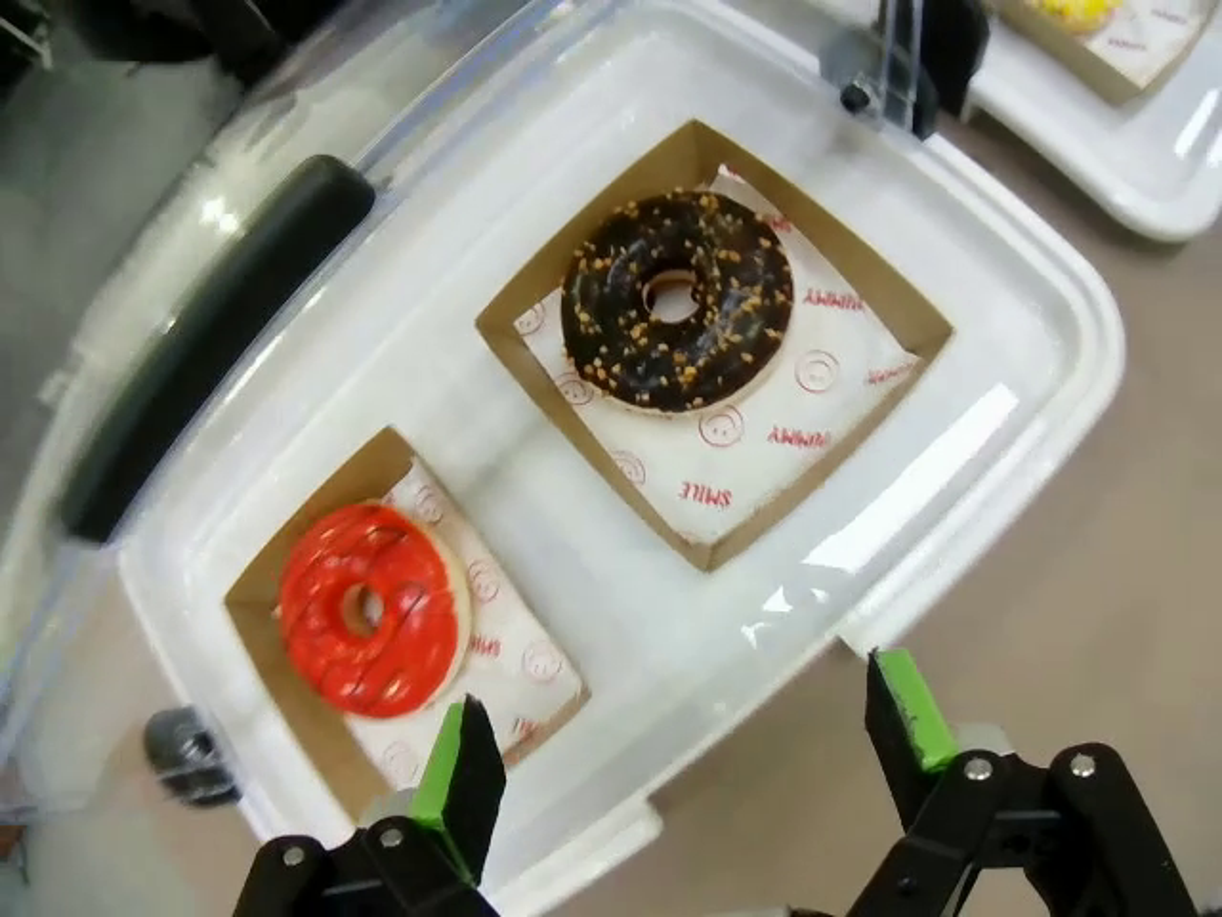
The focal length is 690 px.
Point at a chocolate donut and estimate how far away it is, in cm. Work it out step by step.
Position in the image: (701, 239)
Opposite edges: (562, 300), (791, 300)
Span in pixels = 791 - 562 = 229 px
Physical span: about 9.1 cm
Depth = focal length * physical span / span in pixels = 690 * 9.1 / 229 = 27.4 cm
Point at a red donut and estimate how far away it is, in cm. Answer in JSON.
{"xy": [384, 667], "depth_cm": 27.0}
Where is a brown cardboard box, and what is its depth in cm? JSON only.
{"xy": [684, 161], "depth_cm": 27.7}
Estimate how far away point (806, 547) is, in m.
0.26
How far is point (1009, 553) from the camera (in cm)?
24.8
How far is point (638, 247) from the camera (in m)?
0.27
